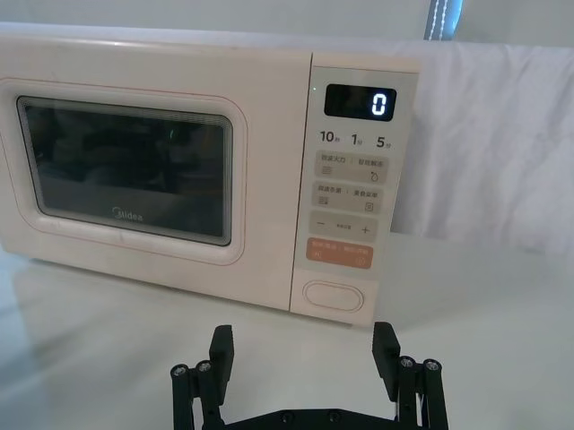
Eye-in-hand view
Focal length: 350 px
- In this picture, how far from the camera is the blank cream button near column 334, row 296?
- 33.9 centimeters
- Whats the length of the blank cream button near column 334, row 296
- 5.9 centimeters
